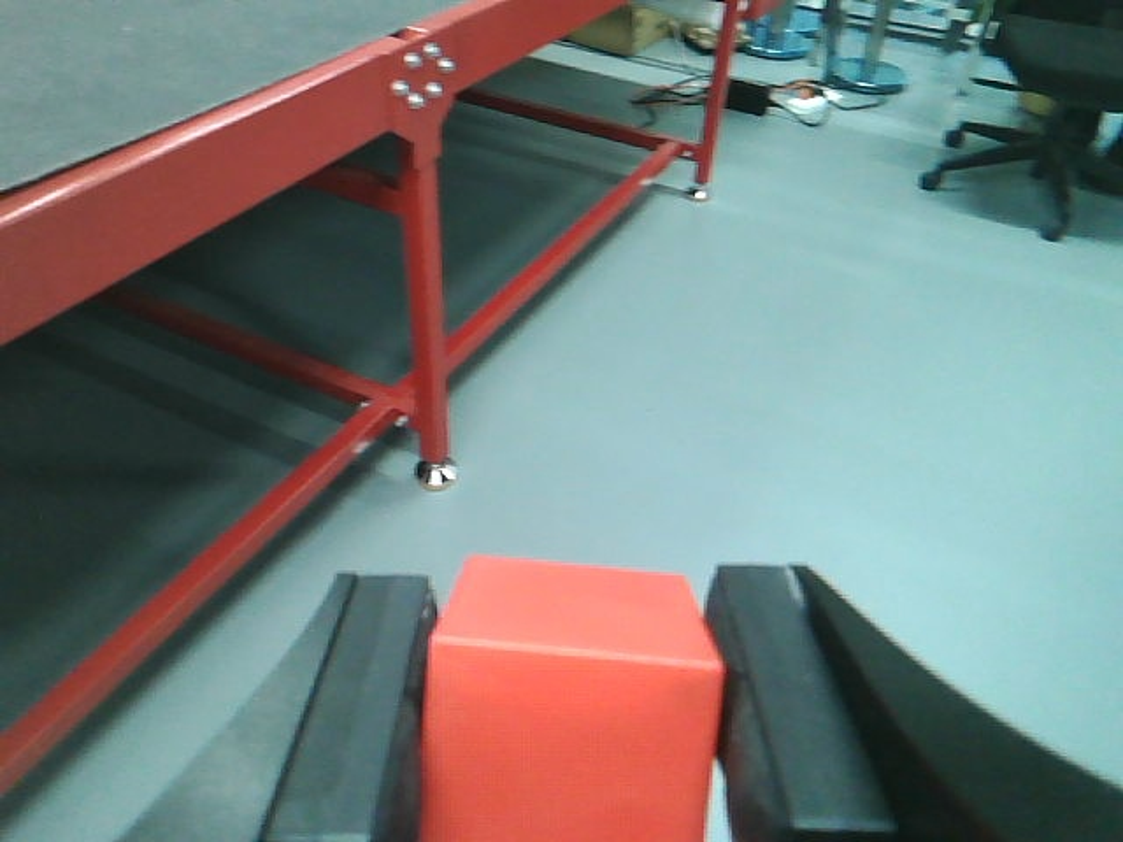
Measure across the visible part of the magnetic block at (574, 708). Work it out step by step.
Physical span ≈ 3.3 cm
Endpoints: (427, 696), (717, 720)
Apparent span = √((717 - 427)² + (720 - 696)²) = 291 px
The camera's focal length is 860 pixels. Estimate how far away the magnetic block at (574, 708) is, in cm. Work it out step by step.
Depth = focal length · physical span / apparent span = 860 · 3.3 / 291 = 9.8 cm
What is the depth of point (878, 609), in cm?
137.3
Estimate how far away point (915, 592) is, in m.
1.43
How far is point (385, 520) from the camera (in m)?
1.51
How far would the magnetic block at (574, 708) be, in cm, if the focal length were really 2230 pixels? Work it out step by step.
Depth = focal length · physical span / apparent span = 2230 · 3.3 / 291 = 25.3 cm
